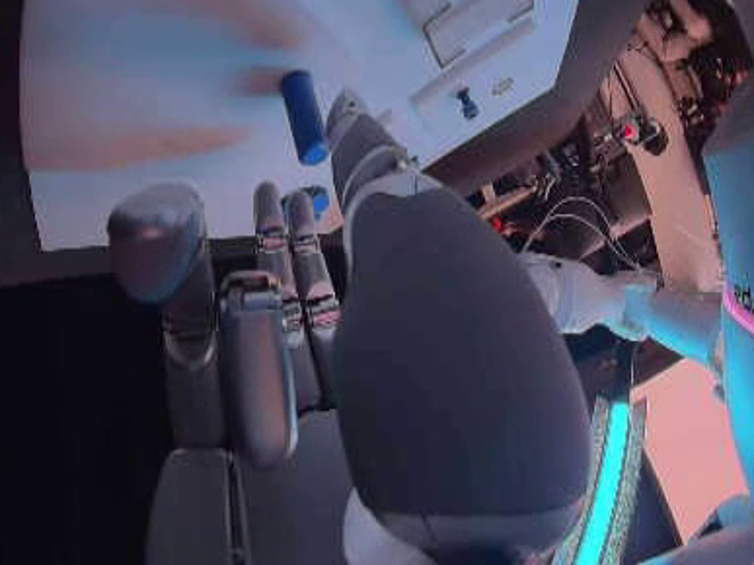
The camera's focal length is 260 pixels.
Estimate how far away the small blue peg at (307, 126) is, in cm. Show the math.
True size ~ 4.5 cm
Edge pixels: (292, 70), (317, 164)
Apparent size = sqrt((317 - 292)**2 + (164 - 70)**2) = 97 px
Depth = focal length * true size / apparent size = 260 * 4.5 / 97 = 12.1 cm
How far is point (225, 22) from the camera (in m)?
0.083
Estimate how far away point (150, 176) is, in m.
0.127
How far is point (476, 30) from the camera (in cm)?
12.6
